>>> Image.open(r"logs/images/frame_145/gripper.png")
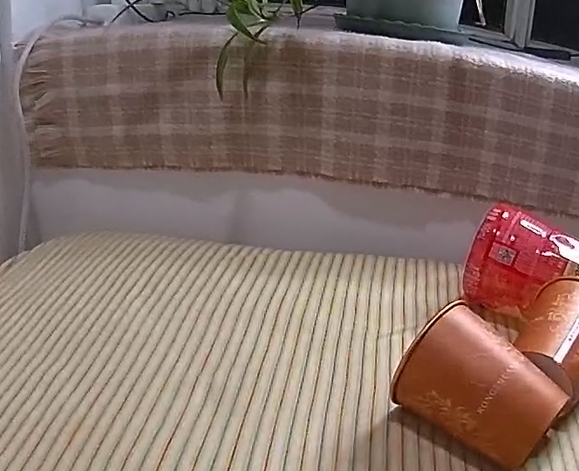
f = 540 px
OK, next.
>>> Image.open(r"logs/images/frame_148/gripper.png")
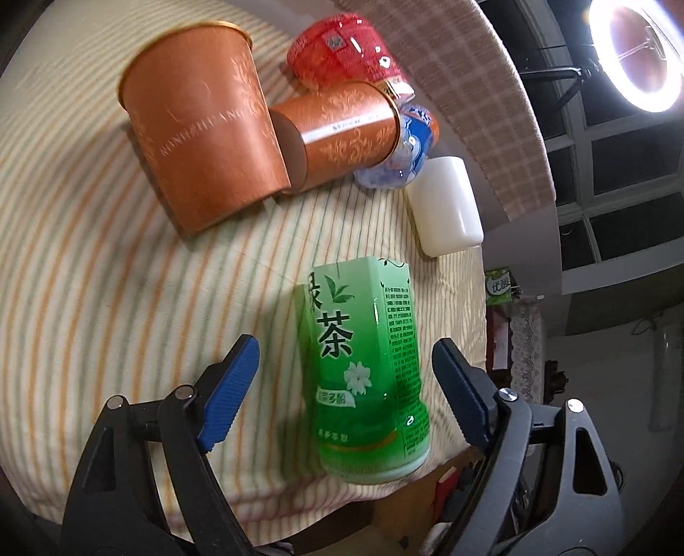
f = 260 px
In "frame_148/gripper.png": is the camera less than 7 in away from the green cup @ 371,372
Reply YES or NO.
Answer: YES
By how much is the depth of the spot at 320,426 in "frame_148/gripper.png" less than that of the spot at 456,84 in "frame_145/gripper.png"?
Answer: 12.6 in
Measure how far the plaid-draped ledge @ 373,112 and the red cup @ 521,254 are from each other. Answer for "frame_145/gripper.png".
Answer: 7.0 in
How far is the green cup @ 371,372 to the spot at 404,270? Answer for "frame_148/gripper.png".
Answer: 2.2 in
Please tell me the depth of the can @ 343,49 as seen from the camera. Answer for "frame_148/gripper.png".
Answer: 5.7 in
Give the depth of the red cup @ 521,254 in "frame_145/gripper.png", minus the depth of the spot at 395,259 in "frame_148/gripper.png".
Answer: 5.1 in
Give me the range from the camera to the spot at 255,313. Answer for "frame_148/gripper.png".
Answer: 5.3 in
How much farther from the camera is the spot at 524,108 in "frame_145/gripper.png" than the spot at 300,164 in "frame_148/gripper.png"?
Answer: 12.4 in
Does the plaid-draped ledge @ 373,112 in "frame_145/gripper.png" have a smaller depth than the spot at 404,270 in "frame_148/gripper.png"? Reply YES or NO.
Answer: NO
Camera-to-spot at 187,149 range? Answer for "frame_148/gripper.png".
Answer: 3.0 in
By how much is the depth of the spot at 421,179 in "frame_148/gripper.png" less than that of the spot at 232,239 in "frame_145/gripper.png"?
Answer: 11.1 in
